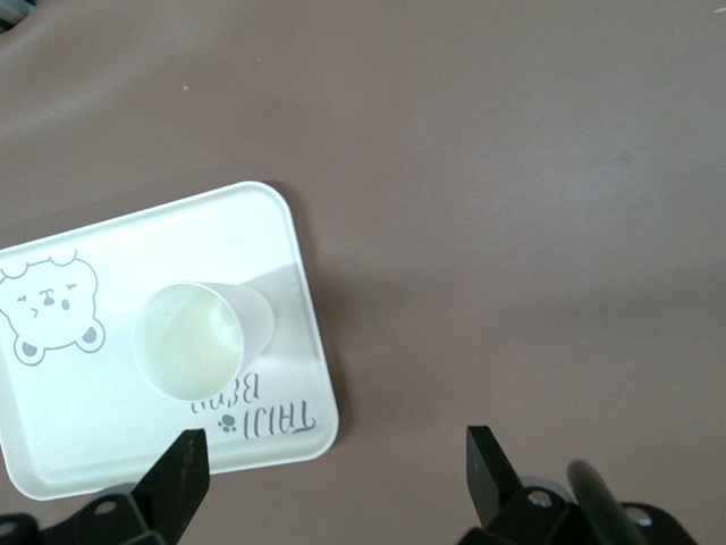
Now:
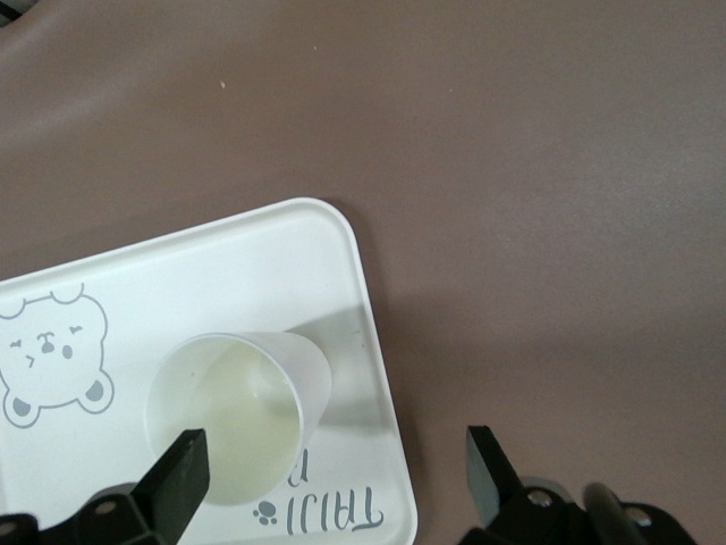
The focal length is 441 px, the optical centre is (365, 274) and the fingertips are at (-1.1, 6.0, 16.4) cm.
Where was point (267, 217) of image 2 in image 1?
[222, 196]
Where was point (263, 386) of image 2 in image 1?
[220, 323]
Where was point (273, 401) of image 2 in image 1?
[228, 335]
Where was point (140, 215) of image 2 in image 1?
[121, 193]
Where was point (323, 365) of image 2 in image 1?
[267, 309]
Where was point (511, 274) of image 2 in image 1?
[408, 239]
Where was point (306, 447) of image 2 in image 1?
[256, 372]
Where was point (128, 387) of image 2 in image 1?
[117, 331]
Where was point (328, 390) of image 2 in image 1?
[271, 328]
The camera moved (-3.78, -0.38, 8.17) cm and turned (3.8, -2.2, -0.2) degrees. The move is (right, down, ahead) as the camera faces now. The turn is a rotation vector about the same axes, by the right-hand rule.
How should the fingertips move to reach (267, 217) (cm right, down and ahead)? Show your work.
In image 1: (222, 196)
Lens distortion: small
Without the rotation = (222, 196) rotated by (-3.8, 2.2, 0.2) degrees = (242, 226)
Parallax in x = 242 − 267 = -25 px
Pixels from centre = 242 − 365 = -123 px
Depth = (focal length × move right − pixels from centre × move ahead) / parallax = (441 × (-3.78) − (-123) × 8.17) / (-25) = (-1666.98 − (-1004.91)) / (-25) = -662.07 / (-25) = 26.5 cm
Right of the camera = (x − centre x) × depth / focal length = (267 − 365) × 26.5 / 441 = -5.9 cm
Down from the camera = (y − centre y) × depth / focal length = (217 − 274) × 26.5 / 441 = -3.4 cm
From the fingertips = (right, down, depth) − fingertips = (-5.9, -3.4, 26.5) − (-1.1, 6.0, 16.4) = (-4.8, -9.4, 10.1) cm
Between the fingers? no
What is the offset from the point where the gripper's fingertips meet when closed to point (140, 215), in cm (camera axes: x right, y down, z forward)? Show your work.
In image 1: (121, 193)
Lens distortion: small
Without the rotation = (121, 193) rotated by (-3.8, 2.2, 0.2) degrees = (145, 223)
Parallax in y = 223 − 215 = 8 px, too small to triangulate
Depth ≈ 29.5 cm
Right of the camera ≈ -15.2 cm
Down from the camera ≈ -4.0 cm
From the fingertips = (right, down, depth) − fingertips = (-15.2, -4.0, 29.5) − (-1.1, 6.0, 16.4) = (-14.1, -10.0, 13.1) cm
Between the fingers? no
